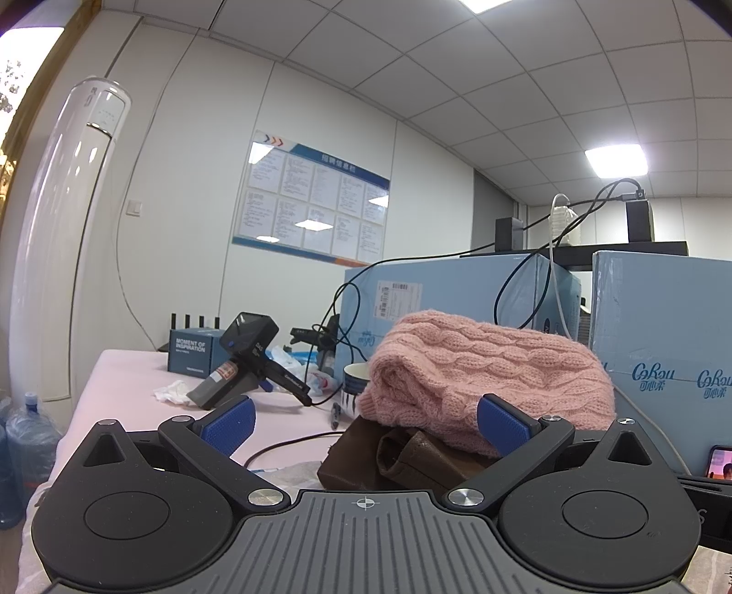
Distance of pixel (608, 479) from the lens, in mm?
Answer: ~55mm
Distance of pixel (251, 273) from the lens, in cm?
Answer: ~200cm
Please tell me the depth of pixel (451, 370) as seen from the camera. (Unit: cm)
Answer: ~28cm
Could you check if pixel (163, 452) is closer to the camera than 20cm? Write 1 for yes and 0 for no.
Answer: 1
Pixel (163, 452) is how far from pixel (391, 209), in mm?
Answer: ~2733mm
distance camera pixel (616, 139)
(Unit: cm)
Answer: ~206cm
